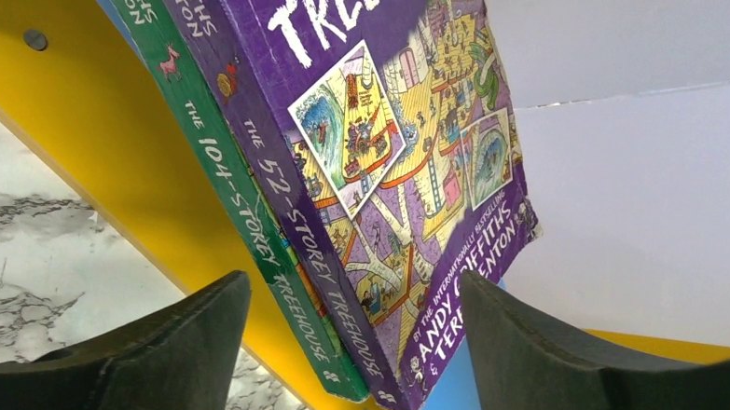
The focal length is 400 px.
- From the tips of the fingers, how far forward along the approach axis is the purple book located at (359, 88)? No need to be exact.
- Still 1 in.
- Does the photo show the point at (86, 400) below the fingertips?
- Yes.
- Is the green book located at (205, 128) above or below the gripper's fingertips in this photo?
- The green book located at (205, 128) appears above the gripper's fingertips in the photo.
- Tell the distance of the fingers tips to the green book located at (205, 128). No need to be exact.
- 3 in away.
